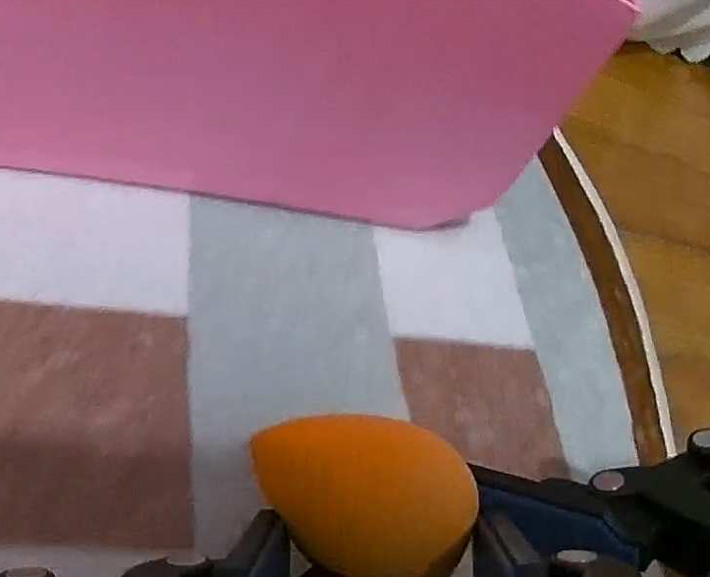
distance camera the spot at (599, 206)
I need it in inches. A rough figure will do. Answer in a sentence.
The depth of the spot at (599, 206) is 12in.
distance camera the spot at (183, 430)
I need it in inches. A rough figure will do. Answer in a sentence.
The depth of the spot at (183, 430) is 7in.
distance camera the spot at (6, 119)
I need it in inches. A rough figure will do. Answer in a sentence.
The depth of the spot at (6, 119) is 8in.
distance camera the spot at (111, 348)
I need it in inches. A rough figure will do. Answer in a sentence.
The depth of the spot at (111, 348) is 7in.
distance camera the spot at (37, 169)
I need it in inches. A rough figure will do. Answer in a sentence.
The depth of the spot at (37, 169) is 8in.
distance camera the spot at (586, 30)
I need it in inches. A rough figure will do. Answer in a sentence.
The depth of the spot at (586, 30) is 7in.
